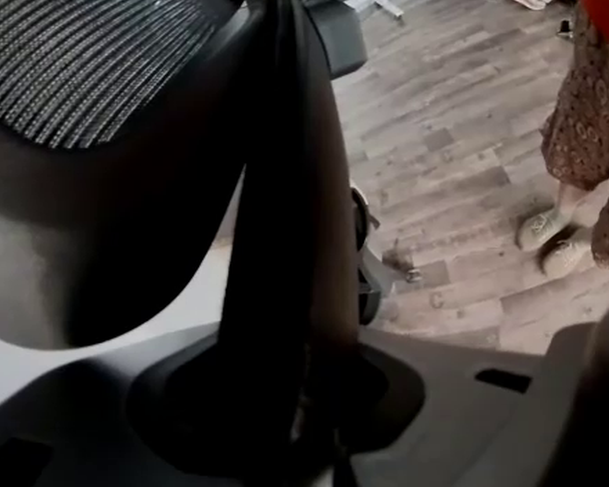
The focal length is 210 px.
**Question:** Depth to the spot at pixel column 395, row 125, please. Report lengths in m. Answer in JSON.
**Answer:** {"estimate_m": 1.039}

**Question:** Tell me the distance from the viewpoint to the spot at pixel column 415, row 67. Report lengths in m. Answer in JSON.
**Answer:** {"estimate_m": 0.996}

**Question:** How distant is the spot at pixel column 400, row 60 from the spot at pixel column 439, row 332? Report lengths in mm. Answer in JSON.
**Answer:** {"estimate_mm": 1600}

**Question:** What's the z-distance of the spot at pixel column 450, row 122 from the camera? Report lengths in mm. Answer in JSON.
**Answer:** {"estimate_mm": 868}

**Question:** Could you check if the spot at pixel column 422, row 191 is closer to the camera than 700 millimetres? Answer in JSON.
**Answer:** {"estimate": false}

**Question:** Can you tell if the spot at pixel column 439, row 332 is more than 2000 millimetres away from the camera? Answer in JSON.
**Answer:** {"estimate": false}

